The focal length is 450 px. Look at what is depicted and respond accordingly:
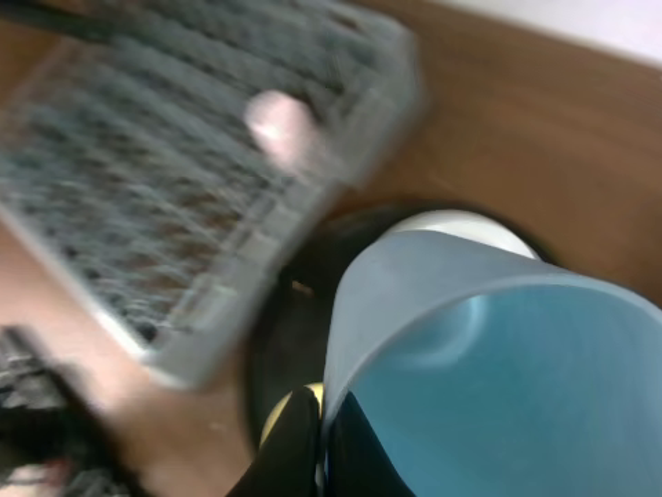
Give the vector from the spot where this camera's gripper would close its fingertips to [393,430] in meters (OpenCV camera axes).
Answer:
(0.021, 0.019, 0.037)

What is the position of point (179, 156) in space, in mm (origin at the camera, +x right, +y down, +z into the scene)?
(-215, -131, 632)

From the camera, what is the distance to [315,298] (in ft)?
1.695

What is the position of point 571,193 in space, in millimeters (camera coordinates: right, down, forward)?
(260, -59, 487)

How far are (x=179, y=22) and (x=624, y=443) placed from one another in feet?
2.640

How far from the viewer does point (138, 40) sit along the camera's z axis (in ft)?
2.384

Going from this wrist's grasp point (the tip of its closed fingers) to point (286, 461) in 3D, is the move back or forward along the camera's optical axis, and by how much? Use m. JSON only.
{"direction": "back", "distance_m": 0.032}

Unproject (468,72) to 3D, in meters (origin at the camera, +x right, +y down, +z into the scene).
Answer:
(0.178, -0.229, 0.583)

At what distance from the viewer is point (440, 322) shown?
0.159 meters

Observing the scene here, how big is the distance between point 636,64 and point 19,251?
88.2cm

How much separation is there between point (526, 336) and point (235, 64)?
639 mm

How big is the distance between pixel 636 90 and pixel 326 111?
1.179 ft

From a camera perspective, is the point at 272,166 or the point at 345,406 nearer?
the point at 345,406

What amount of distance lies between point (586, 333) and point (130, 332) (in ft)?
1.735

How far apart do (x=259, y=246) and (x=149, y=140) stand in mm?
300

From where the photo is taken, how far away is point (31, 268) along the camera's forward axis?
661 millimetres

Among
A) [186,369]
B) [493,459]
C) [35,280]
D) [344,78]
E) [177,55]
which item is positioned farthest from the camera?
[177,55]

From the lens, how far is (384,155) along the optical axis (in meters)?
0.569

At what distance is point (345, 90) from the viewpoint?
575 millimetres

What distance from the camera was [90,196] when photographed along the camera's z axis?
63.8 centimetres

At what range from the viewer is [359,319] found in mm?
100

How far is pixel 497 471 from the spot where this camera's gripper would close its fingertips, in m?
0.056

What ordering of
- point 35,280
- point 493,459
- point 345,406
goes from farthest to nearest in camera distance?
point 35,280 > point 493,459 > point 345,406

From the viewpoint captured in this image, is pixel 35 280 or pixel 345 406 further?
pixel 35 280

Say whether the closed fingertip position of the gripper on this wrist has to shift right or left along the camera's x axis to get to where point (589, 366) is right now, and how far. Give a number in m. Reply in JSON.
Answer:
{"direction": "right", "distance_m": 0.065}

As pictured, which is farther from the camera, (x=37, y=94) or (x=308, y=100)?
(x=37, y=94)

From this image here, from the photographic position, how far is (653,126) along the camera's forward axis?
1.610 ft
